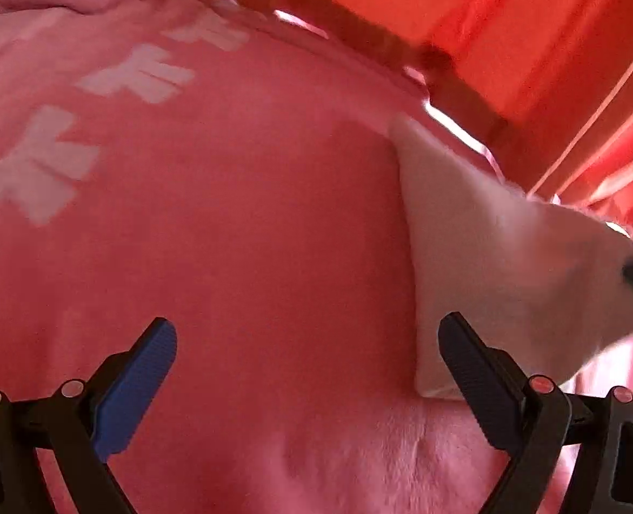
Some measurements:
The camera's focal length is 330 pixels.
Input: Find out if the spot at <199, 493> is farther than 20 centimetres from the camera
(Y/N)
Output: N
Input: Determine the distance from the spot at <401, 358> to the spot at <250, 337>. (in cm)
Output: 11.0 centimetres
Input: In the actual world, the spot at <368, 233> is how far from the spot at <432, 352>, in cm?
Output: 11.3 centimetres
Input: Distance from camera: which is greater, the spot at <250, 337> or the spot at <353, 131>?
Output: the spot at <353, 131>
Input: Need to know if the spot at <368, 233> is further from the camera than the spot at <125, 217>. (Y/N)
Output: Y
